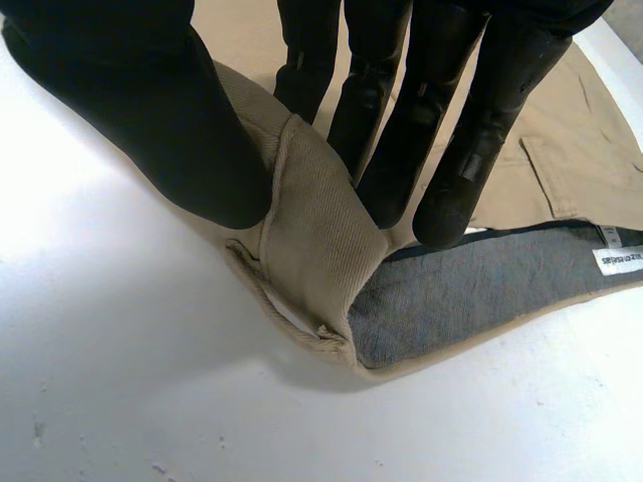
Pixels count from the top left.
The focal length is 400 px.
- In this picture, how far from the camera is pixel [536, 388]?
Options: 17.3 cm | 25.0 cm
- 17.3 cm
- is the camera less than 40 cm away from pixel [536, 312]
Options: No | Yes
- Yes
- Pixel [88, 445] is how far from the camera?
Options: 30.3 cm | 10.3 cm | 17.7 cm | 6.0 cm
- 10.3 cm
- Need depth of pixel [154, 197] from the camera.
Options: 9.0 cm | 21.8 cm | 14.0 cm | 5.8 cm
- 14.0 cm
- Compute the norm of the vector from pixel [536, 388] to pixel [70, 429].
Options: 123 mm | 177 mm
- 177 mm
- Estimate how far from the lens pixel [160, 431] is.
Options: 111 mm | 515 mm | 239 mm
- 111 mm
